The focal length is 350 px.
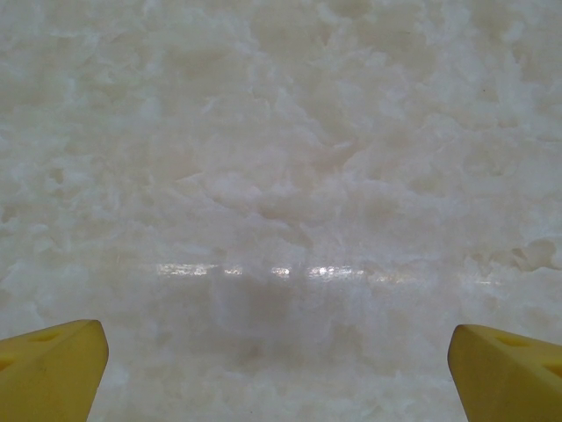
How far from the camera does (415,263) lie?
0.287 metres

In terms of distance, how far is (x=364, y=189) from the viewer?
0.957 ft

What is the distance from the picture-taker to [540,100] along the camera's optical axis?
309 mm

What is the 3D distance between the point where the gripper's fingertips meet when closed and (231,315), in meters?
0.190

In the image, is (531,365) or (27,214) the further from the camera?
(27,214)

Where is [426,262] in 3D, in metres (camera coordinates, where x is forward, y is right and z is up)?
(0.288, 0.126, -0.041)

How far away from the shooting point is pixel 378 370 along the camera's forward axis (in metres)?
0.276

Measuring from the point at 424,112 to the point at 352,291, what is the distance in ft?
0.550

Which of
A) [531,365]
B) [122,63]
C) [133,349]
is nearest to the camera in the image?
[531,365]

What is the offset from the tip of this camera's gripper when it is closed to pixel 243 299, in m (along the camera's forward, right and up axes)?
(0.183, -0.026, -0.034)

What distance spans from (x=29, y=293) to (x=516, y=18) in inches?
19.12

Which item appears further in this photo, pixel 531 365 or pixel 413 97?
pixel 413 97

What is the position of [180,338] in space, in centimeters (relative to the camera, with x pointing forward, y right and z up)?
(27.1, -7.5, -9.7)

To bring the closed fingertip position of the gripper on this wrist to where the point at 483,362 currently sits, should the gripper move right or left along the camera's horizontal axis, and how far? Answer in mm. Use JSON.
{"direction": "right", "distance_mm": 48}

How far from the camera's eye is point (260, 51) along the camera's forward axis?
0.300 meters

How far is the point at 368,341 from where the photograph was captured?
0.912 ft

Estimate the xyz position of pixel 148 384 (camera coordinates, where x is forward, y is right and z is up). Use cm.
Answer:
(26.5, -9.8, -13.2)

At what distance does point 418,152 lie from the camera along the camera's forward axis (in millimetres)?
298

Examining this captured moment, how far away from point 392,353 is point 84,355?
252 millimetres

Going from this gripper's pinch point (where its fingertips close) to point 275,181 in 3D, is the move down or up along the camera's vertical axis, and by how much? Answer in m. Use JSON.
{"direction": "up", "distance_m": 0.061}

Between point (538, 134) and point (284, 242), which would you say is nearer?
point (284, 242)

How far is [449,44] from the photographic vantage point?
0.311 metres

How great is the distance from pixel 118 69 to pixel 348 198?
0.733ft

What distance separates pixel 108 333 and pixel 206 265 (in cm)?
9.3

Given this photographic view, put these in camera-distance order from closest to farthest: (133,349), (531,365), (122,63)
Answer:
(531,365)
(133,349)
(122,63)

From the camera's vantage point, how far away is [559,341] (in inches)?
11.26

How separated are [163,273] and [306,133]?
165 mm
